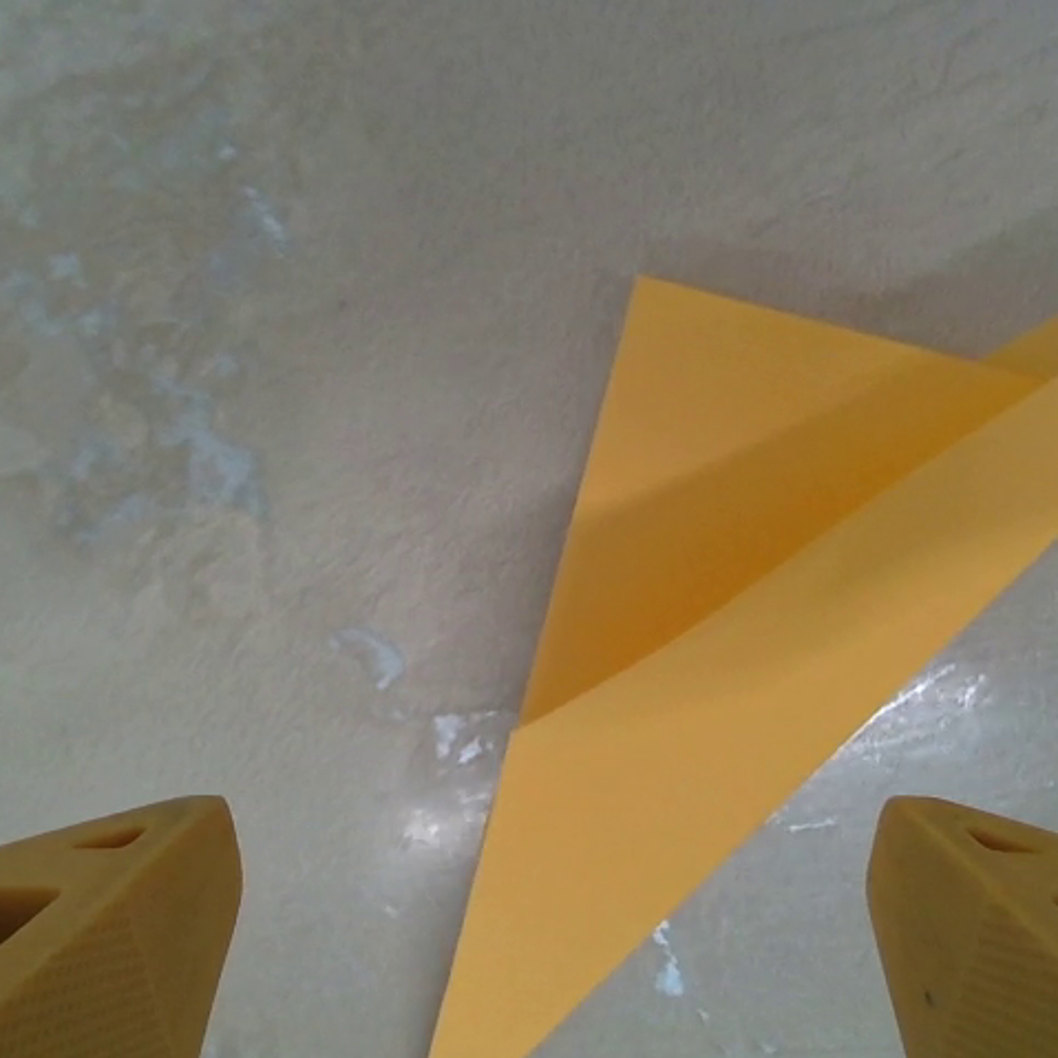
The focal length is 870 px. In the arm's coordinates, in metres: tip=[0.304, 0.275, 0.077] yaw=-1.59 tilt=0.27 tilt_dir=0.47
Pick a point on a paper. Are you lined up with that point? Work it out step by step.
Paper: pixel (811, 495)
Spot straight below the gripper: (588, 703)
Error right in the image ~ 0.033 m
Error up in the image ~ 0.027 m
Image right, in the arm's axes = (cos(yaw), sin(yaw)) = (cos(-1.59), sin(-1.59)) = (-0.019, -1.000)
Image up, in the arm's axes = (-sin(yaw), cos(yaw)) = (1.000, -0.019)
Move = error right * image right + error up * image up = 0.033 * (-0.019, -1.000) + 0.027 * (1.000, -0.019) = (0.026, -0.034) m
Goal = tip + move = (0.304, 0.275) + (0.026, -0.034) = (0.330, 0.241) m
Distance to move = sqrt(0.026**2 + (-0.034)**2) = 0.043 m
Lined up (within 0.02 m)? 0.043 >= 0.02, so no
